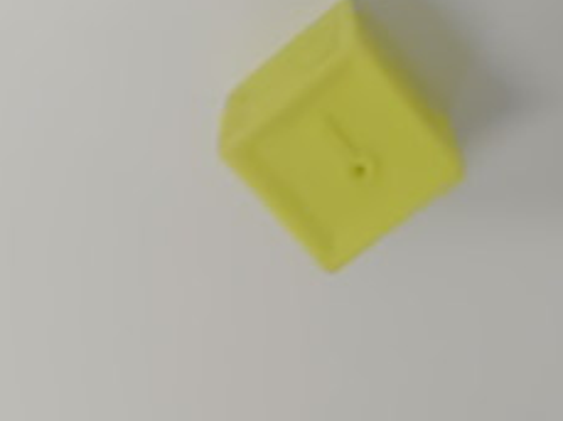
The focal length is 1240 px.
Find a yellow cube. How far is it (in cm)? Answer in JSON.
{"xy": [345, 148], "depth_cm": 36.5}
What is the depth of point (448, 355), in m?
0.441
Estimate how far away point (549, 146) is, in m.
0.419
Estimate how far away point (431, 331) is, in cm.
43.8
